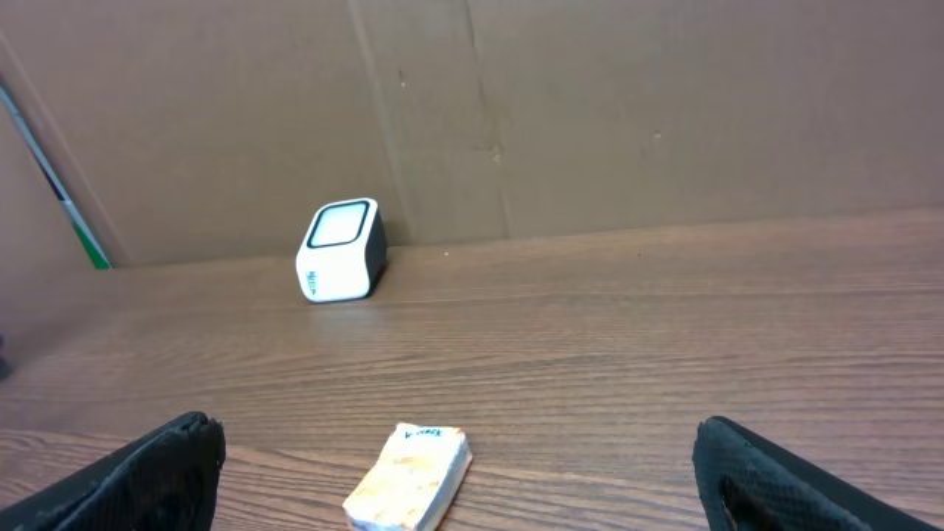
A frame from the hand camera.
Before grasping, in my camera's picture, do I need to go up or down to point straight at the packet at x=409, y=475? Tell me briefly. Down, in the camera frame.
hmm, the packet at x=409, y=475... left of my hand or right? Tell me briefly. Looks like left.
What advance is still needed to bring the fingertips level with the packet at x=409, y=475? Tell me briefly. That'd be 5.5 inches.
